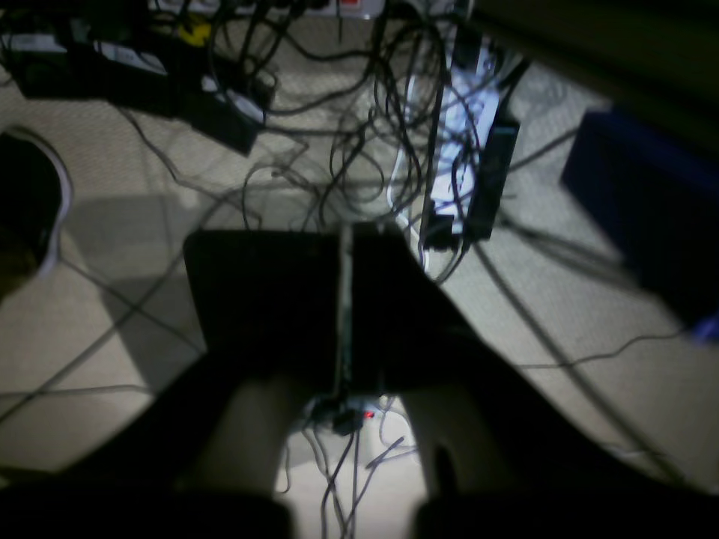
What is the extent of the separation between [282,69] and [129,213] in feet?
1.37

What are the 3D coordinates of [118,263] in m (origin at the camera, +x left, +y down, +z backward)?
(0.513, -0.012, -0.868)

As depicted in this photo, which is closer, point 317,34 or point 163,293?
point 317,34

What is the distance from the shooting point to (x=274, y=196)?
769 mm

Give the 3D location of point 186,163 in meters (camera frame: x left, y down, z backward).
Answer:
(0.314, -0.193, -0.744)

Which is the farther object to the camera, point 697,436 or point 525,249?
point 697,436

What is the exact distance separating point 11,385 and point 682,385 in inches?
71.23

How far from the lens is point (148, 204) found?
2.597ft

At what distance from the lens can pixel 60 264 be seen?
34.39 inches

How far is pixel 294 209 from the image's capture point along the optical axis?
78.1 cm

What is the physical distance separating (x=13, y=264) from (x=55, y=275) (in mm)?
180

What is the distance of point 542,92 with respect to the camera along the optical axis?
2.226 ft

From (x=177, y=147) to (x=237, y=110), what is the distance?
0.558 ft

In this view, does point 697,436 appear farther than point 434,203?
Yes

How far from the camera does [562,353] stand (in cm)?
101.0

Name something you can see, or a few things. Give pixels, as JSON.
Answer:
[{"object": "power strip", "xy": [459, 142]}]

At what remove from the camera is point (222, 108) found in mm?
627

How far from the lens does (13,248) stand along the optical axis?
0.72m
